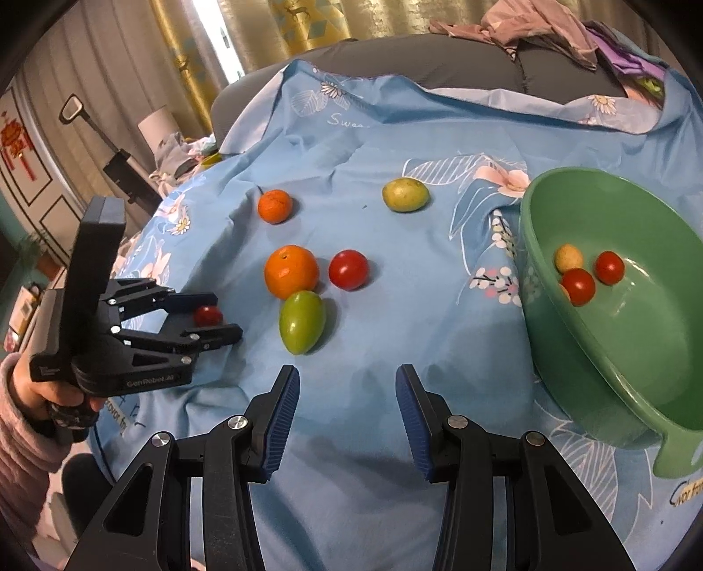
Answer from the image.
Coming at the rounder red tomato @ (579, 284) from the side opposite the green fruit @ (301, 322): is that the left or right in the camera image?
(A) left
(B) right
(B) right
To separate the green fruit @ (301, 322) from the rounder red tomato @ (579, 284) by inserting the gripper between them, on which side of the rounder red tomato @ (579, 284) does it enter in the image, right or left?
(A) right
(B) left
(B) left
